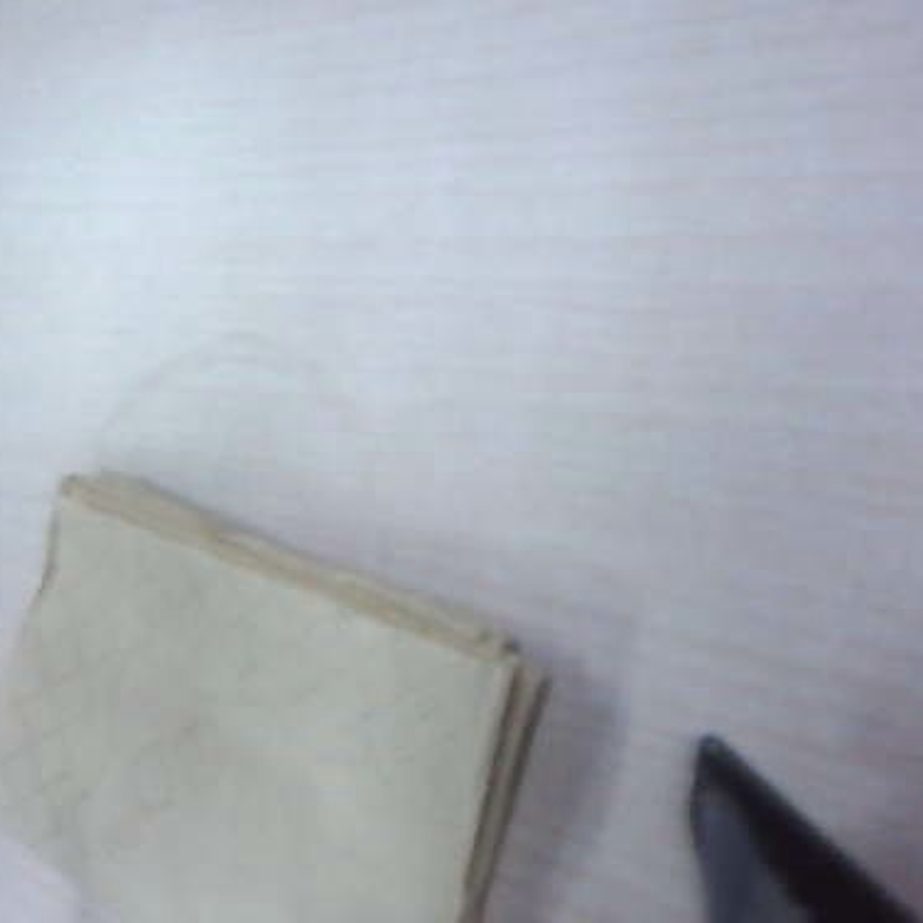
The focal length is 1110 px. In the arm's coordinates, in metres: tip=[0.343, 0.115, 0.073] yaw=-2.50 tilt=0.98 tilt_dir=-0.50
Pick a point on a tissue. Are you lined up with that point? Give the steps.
Tissue: at (271, 730)
Going straight down, the gripper lands at: (423, 749)
Error right in the picture ≈ -0.022 m
Error up in the picture ≈ 0.001 m
Picture right, in the arm's axes = (cos(yaw), sin(yaw)) = (cos(-2.50), sin(-2.50)) = (-0.801, -0.598)
Picture up, in the arm's axes = (-sin(yaw), cos(yaw)) = (0.598, -0.801)
Move = error right × picture right + error up × picture up = -0.022 × (-0.801, -0.598) + 0.001 × (0.598, -0.801) = (0.018, 0.012) m
Goal = tip + move = (0.343, 0.115) + (0.018, 0.012) = (0.361, 0.127) m
Distance to move = √(0.018² + 0.012²) = 0.022 m
Lined up (within 0.02 m)? 0.022 ≥ 0.02, so no
